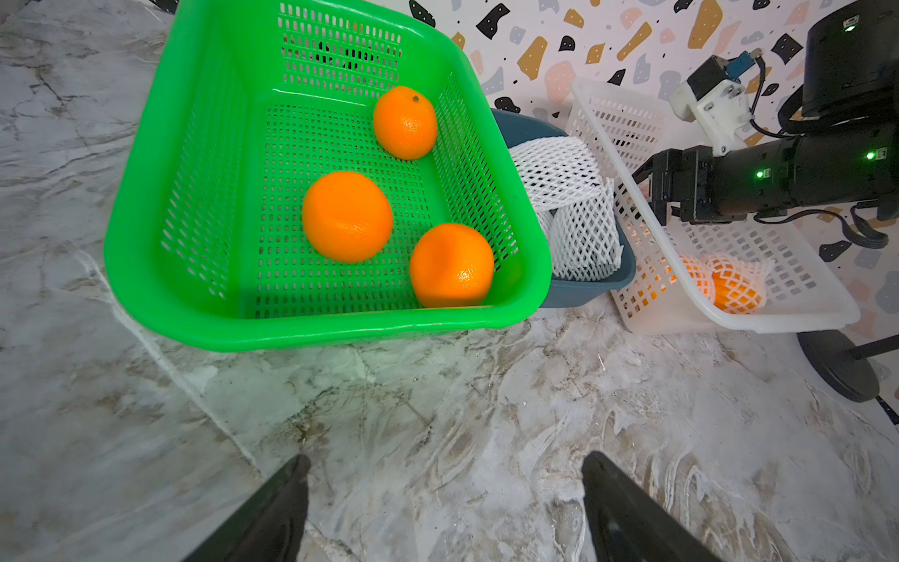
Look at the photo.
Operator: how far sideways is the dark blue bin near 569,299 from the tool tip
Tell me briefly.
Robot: Probably 121 mm right.
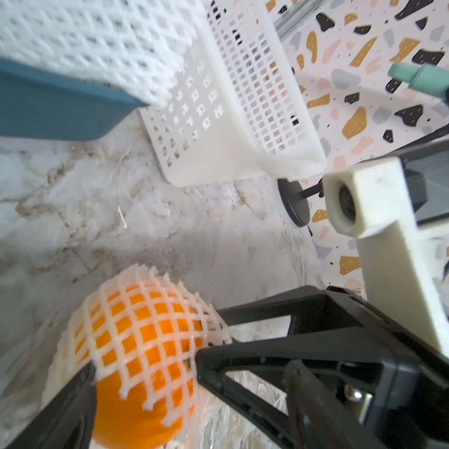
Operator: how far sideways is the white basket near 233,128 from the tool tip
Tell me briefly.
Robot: Probably 26 mm right.
